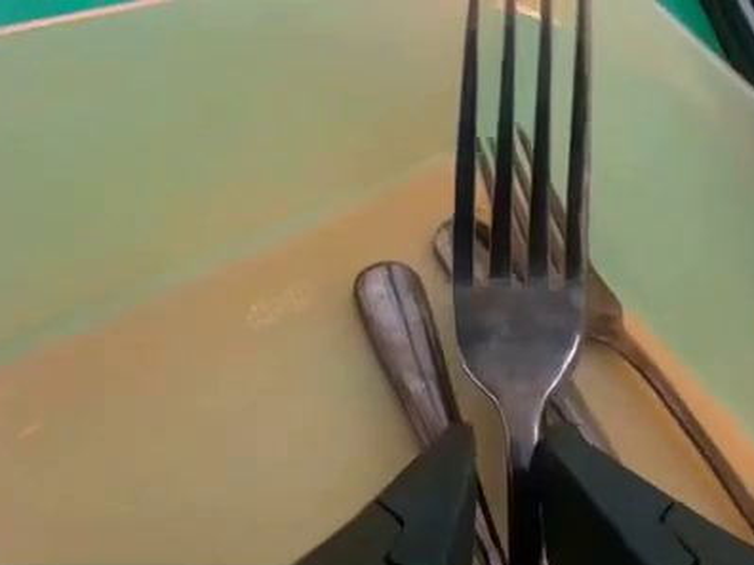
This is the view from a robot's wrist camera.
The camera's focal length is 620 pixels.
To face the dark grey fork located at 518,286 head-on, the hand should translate 0.2 cm to the right and 2.8 cm up.
